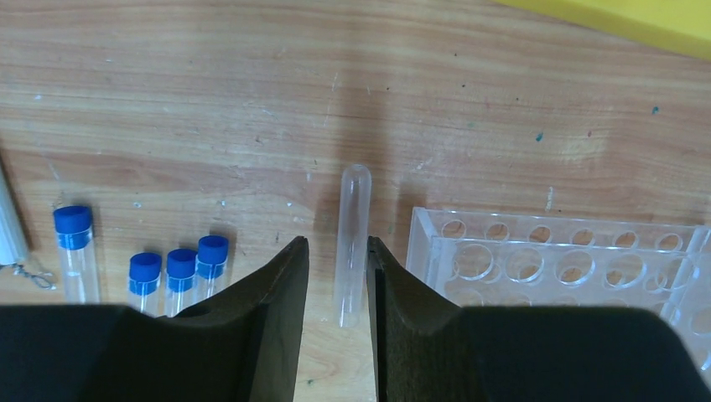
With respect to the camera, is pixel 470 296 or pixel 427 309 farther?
pixel 470 296

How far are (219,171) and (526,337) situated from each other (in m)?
0.146

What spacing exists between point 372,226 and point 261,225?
0.050m

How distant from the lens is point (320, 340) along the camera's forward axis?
185 mm

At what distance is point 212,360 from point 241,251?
12.2 cm

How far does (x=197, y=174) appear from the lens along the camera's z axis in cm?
15.6

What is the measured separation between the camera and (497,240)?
0.534 feet

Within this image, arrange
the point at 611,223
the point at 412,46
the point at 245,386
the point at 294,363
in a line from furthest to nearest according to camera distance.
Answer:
1. the point at 611,223
2. the point at 412,46
3. the point at 294,363
4. the point at 245,386

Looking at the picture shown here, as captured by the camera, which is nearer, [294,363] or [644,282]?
[294,363]

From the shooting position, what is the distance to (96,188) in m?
0.159

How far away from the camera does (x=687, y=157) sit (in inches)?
5.90

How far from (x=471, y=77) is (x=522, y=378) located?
13.2cm

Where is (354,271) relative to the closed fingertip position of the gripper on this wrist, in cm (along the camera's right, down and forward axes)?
(0.7, 1.5, 2.2)

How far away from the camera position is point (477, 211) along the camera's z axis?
159 mm

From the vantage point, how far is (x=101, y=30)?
13.7 centimetres

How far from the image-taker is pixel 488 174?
15.4cm

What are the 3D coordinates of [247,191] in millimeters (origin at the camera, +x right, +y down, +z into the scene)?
(-46, -3, 158)

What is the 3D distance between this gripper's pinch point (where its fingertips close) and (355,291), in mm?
36

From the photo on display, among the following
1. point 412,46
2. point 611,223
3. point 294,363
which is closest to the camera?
point 294,363

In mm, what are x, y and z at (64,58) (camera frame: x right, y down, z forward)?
(-113, -56, 141)

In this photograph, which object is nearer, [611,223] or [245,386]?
[245,386]

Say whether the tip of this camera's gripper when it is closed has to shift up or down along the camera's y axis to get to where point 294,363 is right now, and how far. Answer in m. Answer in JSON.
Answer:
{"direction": "down", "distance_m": 0.034}

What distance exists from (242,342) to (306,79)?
108 mm

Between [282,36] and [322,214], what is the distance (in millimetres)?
75

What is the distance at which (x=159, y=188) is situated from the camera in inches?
6.23

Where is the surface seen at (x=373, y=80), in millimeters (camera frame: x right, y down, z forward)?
(8, -47, 142)

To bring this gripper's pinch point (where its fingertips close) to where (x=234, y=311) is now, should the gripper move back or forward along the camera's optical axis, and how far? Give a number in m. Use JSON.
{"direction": "back", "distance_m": 0.076}
